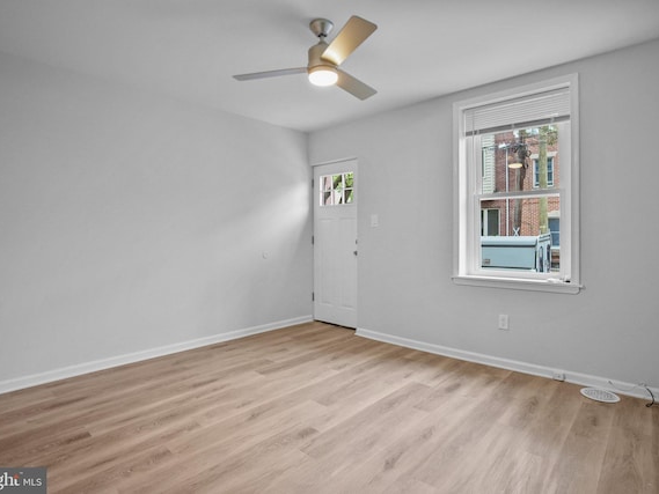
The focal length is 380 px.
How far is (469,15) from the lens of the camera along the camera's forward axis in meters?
2.33

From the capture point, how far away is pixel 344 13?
91.7 inches

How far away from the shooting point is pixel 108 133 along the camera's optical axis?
339 centimetres

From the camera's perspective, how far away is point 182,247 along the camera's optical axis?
12.8ft

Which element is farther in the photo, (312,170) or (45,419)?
(312,170)

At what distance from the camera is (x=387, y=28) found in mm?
2485

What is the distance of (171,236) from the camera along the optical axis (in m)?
3.82

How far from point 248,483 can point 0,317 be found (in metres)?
2.42

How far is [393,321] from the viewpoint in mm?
4154

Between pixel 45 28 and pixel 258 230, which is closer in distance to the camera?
pixel 45 28

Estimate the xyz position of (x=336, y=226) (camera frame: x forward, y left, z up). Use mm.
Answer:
(4898, -94, 268)

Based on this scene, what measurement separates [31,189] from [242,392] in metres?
2.28

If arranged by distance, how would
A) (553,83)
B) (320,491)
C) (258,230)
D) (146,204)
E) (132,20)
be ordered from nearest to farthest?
(320,491)
(132,20)
(553,83)
(146,204)
(258,230)

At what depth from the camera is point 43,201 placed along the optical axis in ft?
10.1

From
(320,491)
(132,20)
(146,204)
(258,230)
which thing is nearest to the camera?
(320,491)

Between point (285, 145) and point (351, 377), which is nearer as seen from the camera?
point (351, 377)

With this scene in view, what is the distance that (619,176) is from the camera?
2.74m

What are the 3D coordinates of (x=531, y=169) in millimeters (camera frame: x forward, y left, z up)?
(3260, -1750, 672)

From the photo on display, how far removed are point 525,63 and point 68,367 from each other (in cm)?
444

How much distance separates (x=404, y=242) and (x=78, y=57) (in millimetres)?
3260

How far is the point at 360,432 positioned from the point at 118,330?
2442 mm

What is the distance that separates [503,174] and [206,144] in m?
2.98

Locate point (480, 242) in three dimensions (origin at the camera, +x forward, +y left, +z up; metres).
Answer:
(3.61, -1.44, 0.04)
